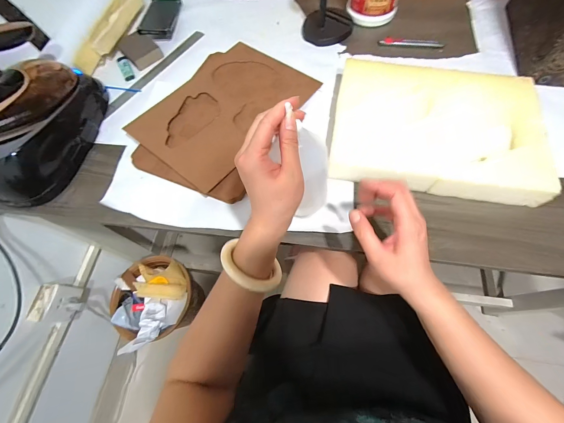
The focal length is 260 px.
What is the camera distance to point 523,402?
27.6 centimetres

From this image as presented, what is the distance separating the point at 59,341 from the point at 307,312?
2.269 feet

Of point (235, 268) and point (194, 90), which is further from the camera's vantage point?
point (194, 90)

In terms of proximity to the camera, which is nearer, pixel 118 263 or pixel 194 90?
pixel 194 90

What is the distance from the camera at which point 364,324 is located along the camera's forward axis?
1.433 feet

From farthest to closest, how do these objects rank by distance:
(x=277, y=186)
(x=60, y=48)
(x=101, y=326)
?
1. (x=101, y=326)
2. (x=60, y=48)
3. (x=277, y=186)

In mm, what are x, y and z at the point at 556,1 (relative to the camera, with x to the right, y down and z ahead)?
(496, -378, 476)

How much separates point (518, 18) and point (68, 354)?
1395mm

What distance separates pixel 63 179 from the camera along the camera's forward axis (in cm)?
50.7

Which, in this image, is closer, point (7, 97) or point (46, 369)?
point (7, 97)

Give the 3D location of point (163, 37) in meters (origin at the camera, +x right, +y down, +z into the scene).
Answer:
(-0.290, -0.428, 0.650)

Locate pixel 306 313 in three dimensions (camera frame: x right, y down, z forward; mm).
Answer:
(42, 179, 461)

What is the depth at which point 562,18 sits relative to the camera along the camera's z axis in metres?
0.459

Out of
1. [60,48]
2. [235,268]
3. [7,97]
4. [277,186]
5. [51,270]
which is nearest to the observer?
[277,186]

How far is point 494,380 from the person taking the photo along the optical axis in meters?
0.289

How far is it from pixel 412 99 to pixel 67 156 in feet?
2.179

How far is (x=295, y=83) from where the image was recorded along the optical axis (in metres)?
0.549

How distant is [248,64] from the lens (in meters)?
0.577

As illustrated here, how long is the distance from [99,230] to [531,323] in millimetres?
1516

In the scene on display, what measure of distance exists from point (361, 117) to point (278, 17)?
407 mm

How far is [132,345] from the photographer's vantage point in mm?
738

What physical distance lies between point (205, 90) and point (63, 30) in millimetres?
404

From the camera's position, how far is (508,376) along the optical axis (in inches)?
11.30
